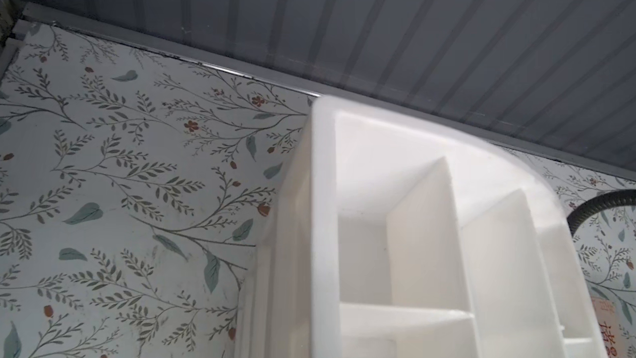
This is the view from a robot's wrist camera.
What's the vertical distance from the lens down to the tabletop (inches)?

14.0 inches

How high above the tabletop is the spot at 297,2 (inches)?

3.3 inches

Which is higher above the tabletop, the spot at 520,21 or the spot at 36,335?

the spot at 520,21

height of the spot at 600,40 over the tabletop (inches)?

6.7 inches

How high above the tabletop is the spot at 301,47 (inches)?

1.1 inches

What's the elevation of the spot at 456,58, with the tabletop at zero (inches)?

3.2 inches

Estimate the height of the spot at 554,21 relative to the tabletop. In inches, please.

6.7 inches

